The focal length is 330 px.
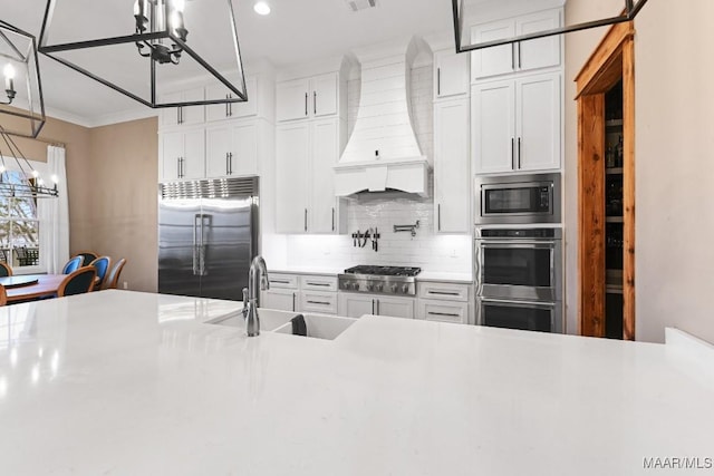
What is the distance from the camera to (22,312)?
1608mm

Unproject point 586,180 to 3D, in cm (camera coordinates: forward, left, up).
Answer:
(222, -155, 39)

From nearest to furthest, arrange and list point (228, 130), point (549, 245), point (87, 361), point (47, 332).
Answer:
point (87, 361)
point (47, 332)
point (549, 245)
point (228, 130)

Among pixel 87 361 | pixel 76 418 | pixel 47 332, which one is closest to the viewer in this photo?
pixel 76 418

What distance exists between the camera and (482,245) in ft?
9.31

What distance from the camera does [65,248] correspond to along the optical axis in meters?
5.01

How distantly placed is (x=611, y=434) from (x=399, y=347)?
602mm

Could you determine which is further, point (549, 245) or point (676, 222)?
point (549, 245)

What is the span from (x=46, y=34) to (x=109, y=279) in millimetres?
4027

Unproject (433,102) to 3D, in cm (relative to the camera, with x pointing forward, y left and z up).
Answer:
(326, -76, 135)

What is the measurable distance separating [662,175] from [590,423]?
1.11 m

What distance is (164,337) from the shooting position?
126 cm

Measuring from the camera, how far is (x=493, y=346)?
1145 mm

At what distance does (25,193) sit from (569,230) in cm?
635

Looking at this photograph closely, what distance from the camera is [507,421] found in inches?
27.4

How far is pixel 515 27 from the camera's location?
109 inches

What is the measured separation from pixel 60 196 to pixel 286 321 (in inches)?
206

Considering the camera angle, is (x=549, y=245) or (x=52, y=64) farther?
(x=52, y=64)

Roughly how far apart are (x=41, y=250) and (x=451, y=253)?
19.0 feet

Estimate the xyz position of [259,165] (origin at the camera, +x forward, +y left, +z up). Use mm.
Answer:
(3654, 1089, 809)

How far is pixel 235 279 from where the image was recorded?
3.66 m

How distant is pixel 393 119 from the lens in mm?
3402

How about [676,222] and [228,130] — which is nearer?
[676,222]
